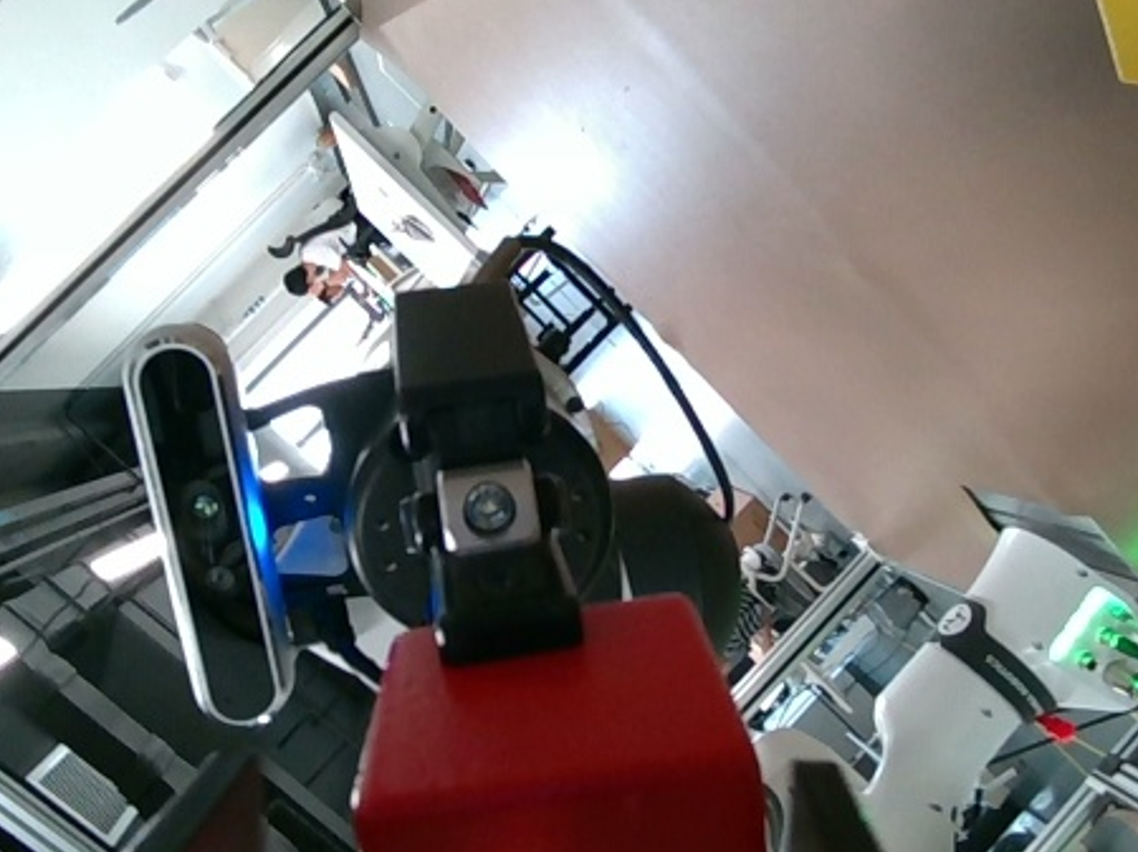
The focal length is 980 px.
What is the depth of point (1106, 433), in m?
0.669
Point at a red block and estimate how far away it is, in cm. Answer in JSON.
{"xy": [560, 820], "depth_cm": 15.3}
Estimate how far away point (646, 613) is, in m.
0.197
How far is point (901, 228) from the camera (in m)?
0.668
